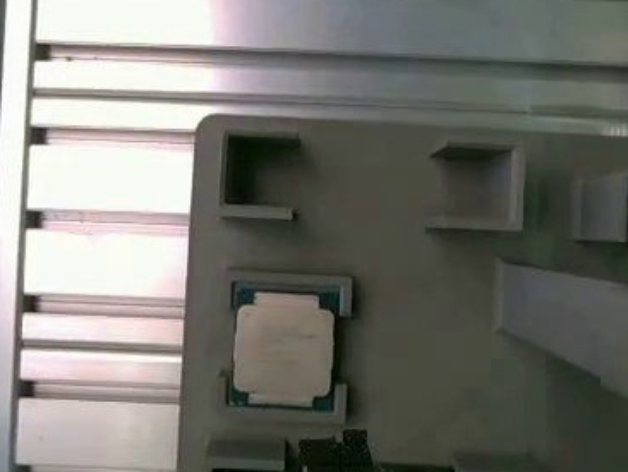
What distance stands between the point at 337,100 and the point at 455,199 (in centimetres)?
7.2

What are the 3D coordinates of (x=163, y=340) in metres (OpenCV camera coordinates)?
(-0.071, 0.049, 0.321)

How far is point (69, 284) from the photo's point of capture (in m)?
0.32

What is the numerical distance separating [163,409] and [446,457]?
133mm

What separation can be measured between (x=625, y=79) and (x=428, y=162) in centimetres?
10.5

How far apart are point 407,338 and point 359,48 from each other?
0.451ft

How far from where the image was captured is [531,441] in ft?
1.05

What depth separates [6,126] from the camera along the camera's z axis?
31.6 cm

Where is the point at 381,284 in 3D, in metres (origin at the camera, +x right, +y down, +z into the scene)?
(0.031, 0.022, 0.316)

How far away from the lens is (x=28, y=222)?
32.0cm

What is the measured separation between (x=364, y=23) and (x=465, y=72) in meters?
0.05

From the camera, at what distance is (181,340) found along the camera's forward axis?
1.053 feet

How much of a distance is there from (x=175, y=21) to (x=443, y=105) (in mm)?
133

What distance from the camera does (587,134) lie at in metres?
0.32

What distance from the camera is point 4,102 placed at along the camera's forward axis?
1.036 feet

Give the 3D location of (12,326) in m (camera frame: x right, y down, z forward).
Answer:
(-0.142, 0.043, 0.318)

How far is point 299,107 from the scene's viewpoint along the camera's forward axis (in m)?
0.32

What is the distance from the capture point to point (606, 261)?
1.049ft
